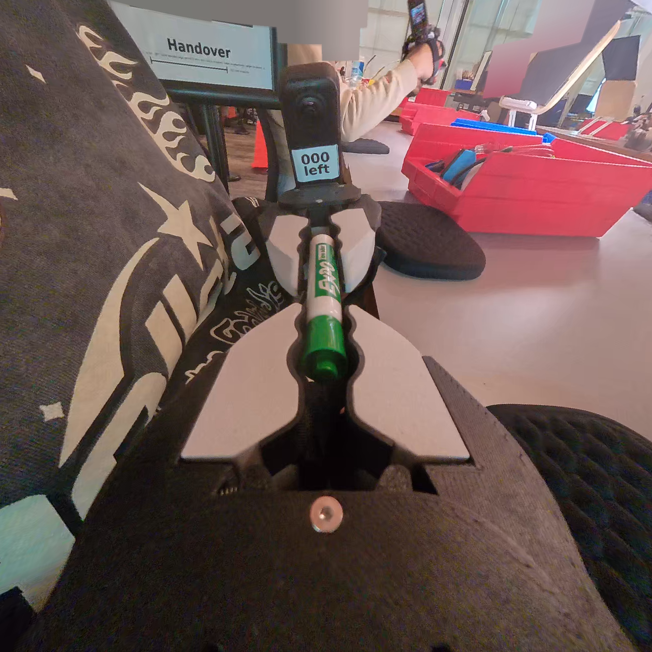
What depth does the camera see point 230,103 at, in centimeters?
42.5 cm
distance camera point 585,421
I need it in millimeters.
160 mm
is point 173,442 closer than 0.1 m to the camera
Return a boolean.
true
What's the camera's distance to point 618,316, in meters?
0.279 m
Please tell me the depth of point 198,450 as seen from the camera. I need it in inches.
2.5 in
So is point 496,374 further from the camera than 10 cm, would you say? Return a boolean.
true
